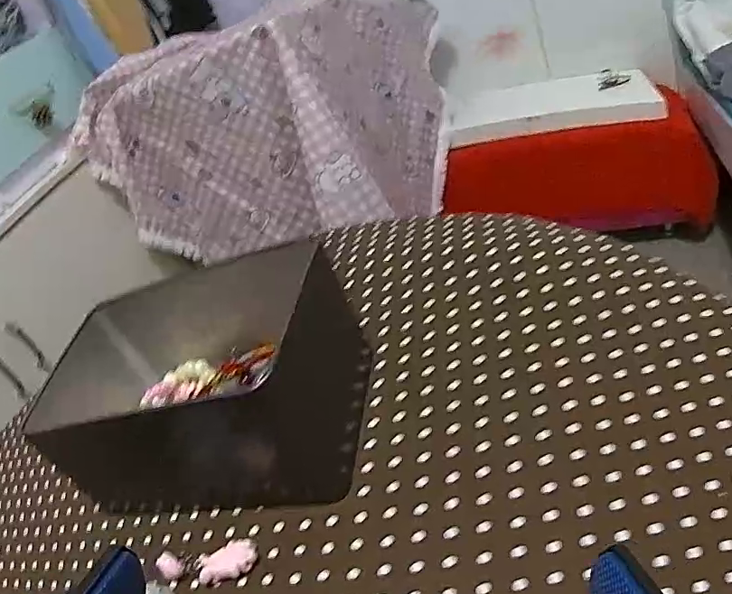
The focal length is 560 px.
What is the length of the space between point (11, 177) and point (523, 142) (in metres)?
1.125

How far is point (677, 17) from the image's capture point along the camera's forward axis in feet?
3.841

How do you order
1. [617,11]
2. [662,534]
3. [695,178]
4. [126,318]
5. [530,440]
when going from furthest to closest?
[617,11] → [695,178] → [126,318] → [530,440] → [662,534]

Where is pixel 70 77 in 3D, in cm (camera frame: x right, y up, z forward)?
(-65.4, 52.7, 107.1)

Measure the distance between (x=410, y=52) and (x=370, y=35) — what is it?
143mm

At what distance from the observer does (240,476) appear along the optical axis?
207mm

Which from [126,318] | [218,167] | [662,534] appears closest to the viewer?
[662,534]

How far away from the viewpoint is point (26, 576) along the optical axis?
23.3 centimetres

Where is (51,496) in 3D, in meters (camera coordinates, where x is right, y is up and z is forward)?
(-0.189, -0.111, 0.280)

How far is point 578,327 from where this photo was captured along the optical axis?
0.781 feet

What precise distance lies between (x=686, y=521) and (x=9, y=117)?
1221 millimetres

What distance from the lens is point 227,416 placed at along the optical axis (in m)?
0.183

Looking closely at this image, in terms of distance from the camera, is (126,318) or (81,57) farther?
(81,57)

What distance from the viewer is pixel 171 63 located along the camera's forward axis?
3.261 feet

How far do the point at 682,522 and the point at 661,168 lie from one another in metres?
1.267

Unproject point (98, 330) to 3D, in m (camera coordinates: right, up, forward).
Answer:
(-0.146, -0.014, 0.282)

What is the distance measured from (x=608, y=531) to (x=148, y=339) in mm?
248

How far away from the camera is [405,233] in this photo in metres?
0.350

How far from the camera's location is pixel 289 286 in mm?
261

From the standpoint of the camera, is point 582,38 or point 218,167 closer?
point 218,167

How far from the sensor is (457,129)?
1.348 meters

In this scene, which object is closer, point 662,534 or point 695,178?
point 662,534

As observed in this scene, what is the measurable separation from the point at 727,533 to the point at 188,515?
0.723ft
